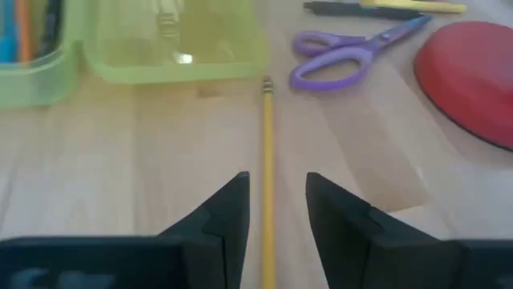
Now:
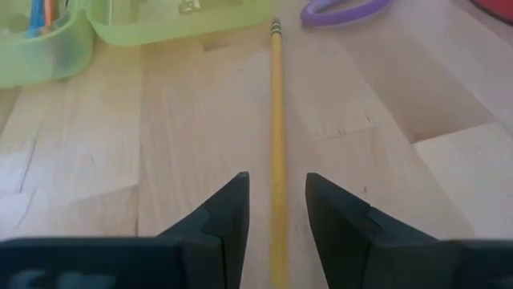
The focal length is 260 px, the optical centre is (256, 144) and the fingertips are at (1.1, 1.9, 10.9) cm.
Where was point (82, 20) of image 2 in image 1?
[77, 55]
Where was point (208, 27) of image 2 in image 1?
[204, 75]
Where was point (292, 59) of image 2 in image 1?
[280, 121]
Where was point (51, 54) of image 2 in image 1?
[37, 85]
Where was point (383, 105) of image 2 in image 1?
[352, 175]
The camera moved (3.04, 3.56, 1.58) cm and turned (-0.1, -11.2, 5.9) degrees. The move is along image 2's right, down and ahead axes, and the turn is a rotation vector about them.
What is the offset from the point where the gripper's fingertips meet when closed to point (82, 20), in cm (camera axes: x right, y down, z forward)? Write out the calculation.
In image 1: (77, 55)
Lens distortion: small
Without the rotation = (77, 55) rotated by (0.1, 11.2, -5.9) degrees = (137, 78)
Disparity in y = 78 - 20 = 58 px
Pixels from centre = 78 - 144 = -66 px
Depth = (focal length · move down - pixels from centre · move ahead) / disparity = (260 · 3.56 - (-66) · 1.58) / 58 = (925.6 - (-104.28)) / 58 = 1029.88 / 58 = 17.8 cm
Right of the camera ≈ -12.1 cm
Down from the camera ≈ -8.6 cm
From the fingertips = (right, down, depth) - fingertips = (-12.1, -8.6, 17.8) - (1.1, 1.9, 10.9) = (-13.2, -10.5, 6.9) cm
Between the fingers? no
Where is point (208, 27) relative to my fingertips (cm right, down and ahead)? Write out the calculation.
In image 1: (204, 75)
Lens distortion: small
Without the rotation = (204, 75) rotated by (0.1, 11.2, -5.9) degrees = (249, 79)
Disparity in y = 79 - 27 = 52 px
Pixels from centre = 79 - 144 = -65 px
Depth = (focal length · move down - pixels from centre · move ahead) / disparity = (260 · 3.56 - (-65) · 1.58) / 52 = (925.6 - (-102.7)) / 52 = 1028.3 / 52 = 19.8 cm
Right of the camera = (x - centre x) · depth / focal length = (208 - 256) · 19.8 / 260 = -3.7 cm
Down from the camera = (y - centre y) · depth / focal length = (27 - 144) · 19.8 / 260 = -8.9 cm
From the fingertips = (right, down, depth) - fingertips = (-3.7, -8.9, 19.8) - (1.1, 1.9, 10.9) = (-4.8, -10.8, 8.9) cm
Between the fingers? no
